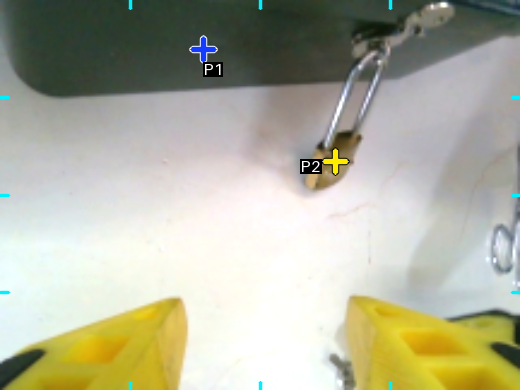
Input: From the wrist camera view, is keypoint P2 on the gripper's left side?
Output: No.
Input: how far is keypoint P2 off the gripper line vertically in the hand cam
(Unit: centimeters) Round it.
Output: Up by 2 cm.
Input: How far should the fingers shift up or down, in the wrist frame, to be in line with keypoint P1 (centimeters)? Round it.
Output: Up by 7 cm.
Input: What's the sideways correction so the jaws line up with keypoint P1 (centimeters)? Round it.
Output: Left by 2 cm.
